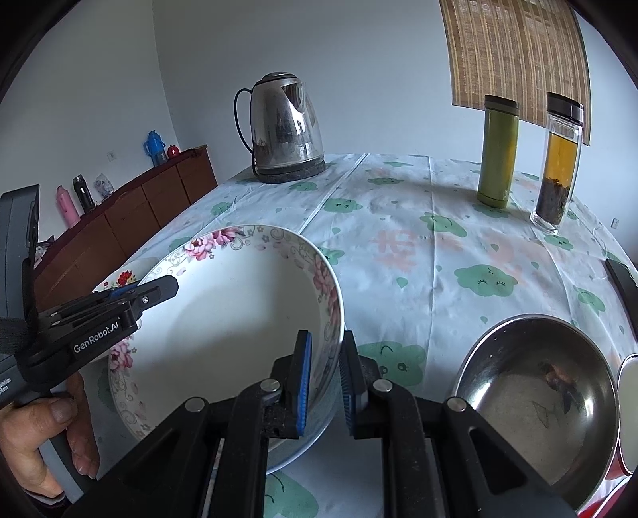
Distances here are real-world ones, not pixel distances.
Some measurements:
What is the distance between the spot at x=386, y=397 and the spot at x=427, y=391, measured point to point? 10 cm
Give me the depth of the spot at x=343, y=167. 51 cm
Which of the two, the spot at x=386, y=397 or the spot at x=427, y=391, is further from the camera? the spot at x=427, y=391
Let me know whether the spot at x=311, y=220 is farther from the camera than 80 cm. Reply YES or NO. NO
